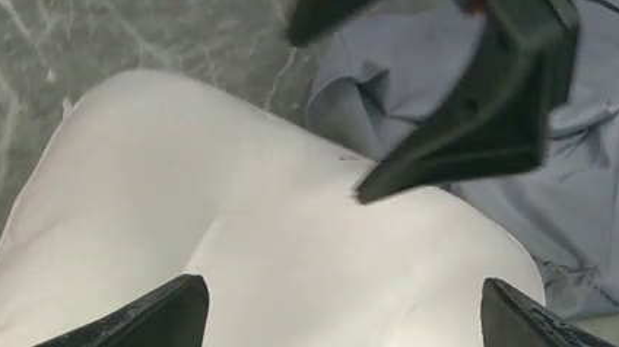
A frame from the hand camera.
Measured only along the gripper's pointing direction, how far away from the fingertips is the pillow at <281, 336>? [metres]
Roughly 0.082 metres.
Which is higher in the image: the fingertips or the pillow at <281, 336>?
In the image, the fingertips appear higher than the pillow at <281, 336>.
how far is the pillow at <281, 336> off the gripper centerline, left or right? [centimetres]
Roughly 5.1 centimetres to the left for the pillow at <281, 336>.
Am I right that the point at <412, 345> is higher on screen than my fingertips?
No.
